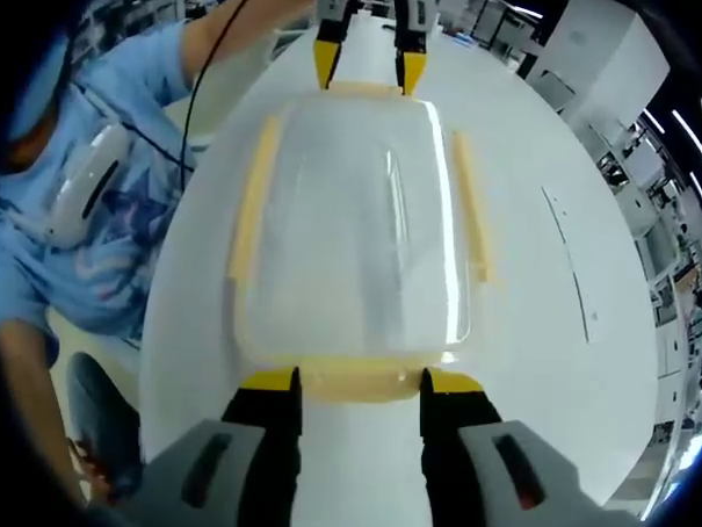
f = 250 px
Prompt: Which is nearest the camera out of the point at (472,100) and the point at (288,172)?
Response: Of the point at (472,100) and the point at (288,172), the lower depth value goes to the point at (288,172).

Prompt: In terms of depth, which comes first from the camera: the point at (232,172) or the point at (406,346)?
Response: The nearer to the camera, of the point at (232,172) and the point at (406,346), is the point at (406,346).

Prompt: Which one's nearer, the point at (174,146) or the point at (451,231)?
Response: Of the point at (174,146) and the point at (451,231), the shallower in depth is the point at (451,231).

